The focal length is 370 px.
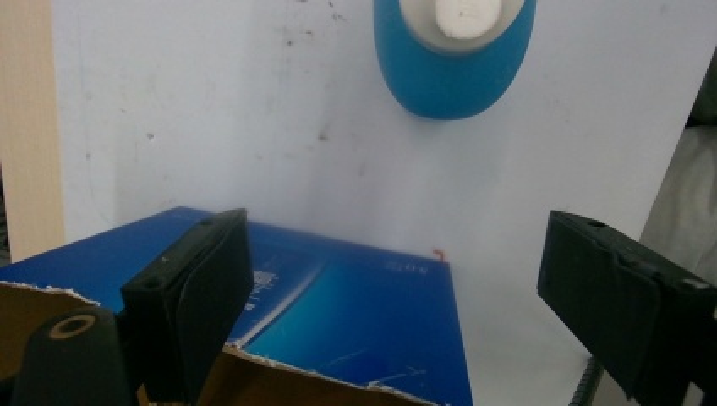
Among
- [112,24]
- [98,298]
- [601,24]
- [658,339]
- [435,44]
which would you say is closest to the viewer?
[658,339]

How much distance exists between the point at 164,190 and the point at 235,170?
7.4 cm

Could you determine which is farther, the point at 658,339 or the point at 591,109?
the point at 591,109

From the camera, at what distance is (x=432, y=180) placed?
29.3cm

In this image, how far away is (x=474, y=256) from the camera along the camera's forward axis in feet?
0.995

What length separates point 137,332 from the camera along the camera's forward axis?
0.210 feet

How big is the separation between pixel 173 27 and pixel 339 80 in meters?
0.143

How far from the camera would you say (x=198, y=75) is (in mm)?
301

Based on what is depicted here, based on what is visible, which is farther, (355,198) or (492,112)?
(355,198)

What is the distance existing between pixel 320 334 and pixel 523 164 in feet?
0.647

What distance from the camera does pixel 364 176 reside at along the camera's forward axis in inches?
11.81

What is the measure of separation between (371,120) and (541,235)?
164 mm

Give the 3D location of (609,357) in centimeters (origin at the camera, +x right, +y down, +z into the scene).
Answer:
(5.1, 3.2, 7.5)

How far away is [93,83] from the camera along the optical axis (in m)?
0.317

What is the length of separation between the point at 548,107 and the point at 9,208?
524 mm

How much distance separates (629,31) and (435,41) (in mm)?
239

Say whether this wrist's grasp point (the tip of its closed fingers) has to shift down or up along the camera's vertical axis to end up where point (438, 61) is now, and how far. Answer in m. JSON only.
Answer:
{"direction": "up", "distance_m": 0.048}

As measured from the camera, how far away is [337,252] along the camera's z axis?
289 millimetres

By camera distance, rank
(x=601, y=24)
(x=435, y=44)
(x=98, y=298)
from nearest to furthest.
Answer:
(x=435, y=44) → (x=98, y=298) → (x=601, y=24)

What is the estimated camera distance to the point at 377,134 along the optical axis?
11.43 inches

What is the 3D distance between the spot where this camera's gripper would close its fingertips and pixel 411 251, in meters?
0.202

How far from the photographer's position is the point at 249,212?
32.3 cm

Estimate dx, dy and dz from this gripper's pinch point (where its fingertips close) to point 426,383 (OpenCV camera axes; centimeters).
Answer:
(2.1, 7.5, 5.3)

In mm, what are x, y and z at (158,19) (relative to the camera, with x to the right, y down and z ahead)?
(-162, -149, 294)

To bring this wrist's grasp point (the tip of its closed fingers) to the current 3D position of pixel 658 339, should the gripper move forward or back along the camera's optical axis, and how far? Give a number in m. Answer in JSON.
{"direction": "back", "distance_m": 0.050}

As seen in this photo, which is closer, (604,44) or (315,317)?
(315,317)

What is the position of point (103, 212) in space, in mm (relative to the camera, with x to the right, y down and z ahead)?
(-243, 8, 347)
